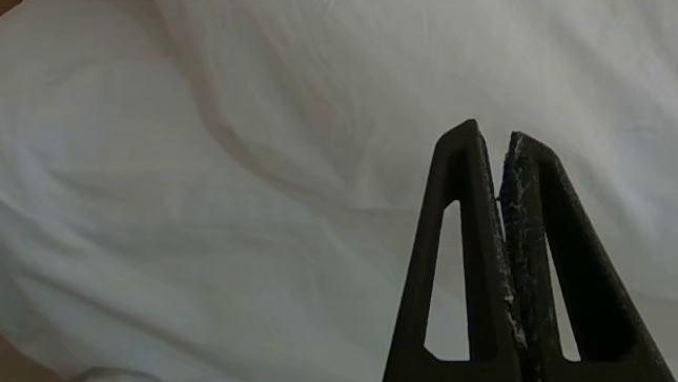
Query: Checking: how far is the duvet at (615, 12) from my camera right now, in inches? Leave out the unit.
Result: 11.7
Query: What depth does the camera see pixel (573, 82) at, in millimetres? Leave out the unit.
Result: 290
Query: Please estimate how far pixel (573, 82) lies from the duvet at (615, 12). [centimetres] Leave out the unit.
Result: 4.3
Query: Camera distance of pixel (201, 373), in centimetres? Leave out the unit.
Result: 50.5
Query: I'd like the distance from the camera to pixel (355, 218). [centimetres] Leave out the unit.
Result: 39.3
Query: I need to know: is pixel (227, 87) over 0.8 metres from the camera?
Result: no
